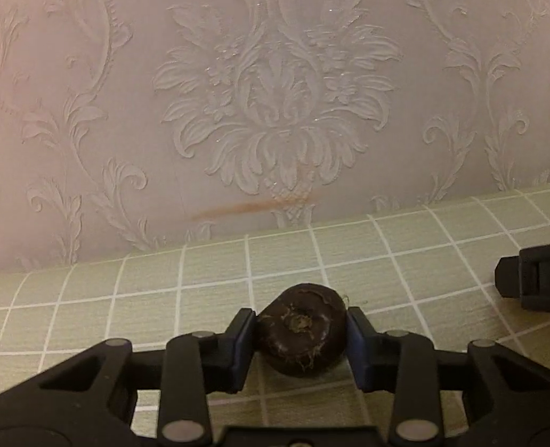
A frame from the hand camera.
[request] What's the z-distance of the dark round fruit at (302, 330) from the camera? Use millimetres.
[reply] 138 millimetres
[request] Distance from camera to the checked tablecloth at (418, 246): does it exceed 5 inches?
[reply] yes
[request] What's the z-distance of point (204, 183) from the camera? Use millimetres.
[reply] 241 millimetres
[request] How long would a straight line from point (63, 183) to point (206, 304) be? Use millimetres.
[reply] 127 millimetres
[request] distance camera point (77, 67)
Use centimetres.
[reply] 19.5 centimetres
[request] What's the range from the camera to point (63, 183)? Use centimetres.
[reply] 23.0 centimetres
